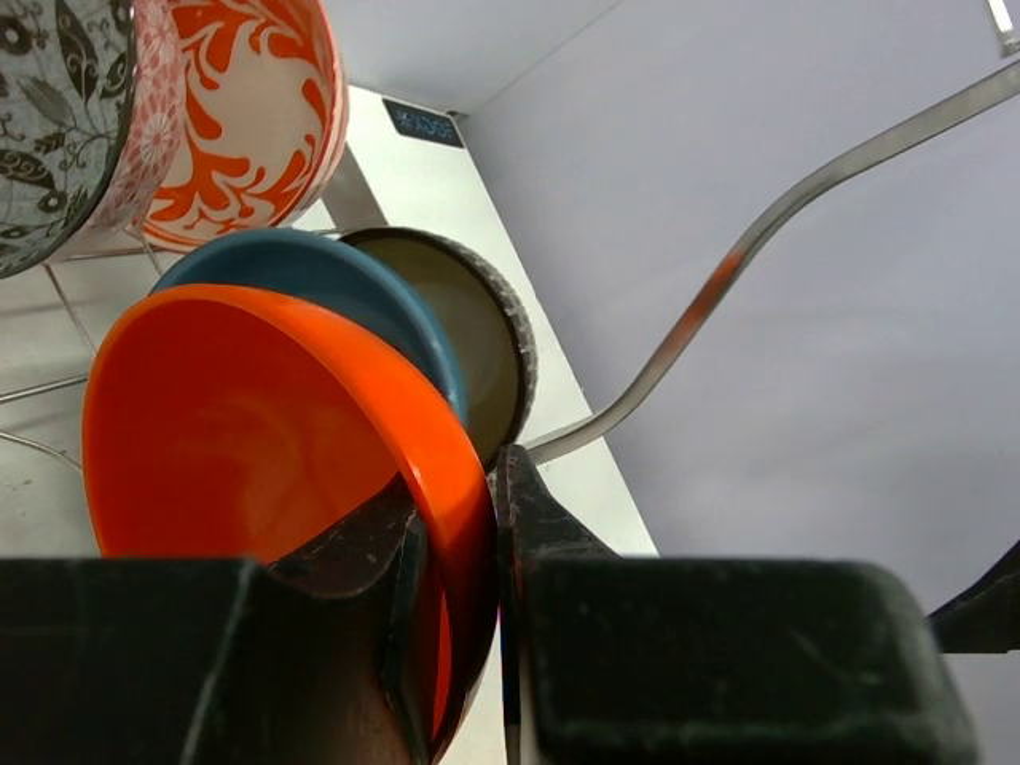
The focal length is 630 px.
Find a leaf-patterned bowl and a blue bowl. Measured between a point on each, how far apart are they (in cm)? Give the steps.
Leaf-patterned bowl: pixel (66, 48), depth ≈ 19.6 cm
Blue bowl: pixel (316, 270), depth ≈ 19.4 cm
Gap in the image plane ≈ 10.8 cm
Depth gap = 19.6 − 19.4 = 0.2 cm
Distance = √(gap in the image plane² + depth gap²) = √(10.8² + 0.2²) = 10.8 cm
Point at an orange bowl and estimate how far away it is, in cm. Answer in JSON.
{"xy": [249, 415], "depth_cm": 16.2}
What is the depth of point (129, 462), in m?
0.157
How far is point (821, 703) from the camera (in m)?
0.030
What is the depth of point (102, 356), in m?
0.142
